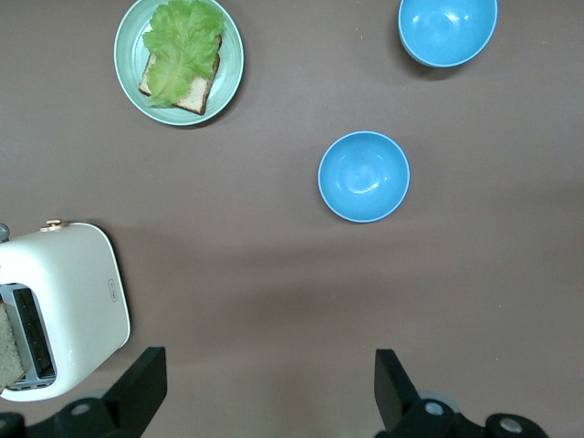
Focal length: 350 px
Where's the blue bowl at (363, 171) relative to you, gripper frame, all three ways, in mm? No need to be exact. 118 mm to the right, then 109 mm up, then 407 mm forward
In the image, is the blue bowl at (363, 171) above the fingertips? yes
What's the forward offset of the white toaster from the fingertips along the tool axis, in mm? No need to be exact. approx. 292 mm
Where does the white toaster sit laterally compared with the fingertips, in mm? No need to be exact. 297 mm to the left
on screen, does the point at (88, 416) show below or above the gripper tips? below
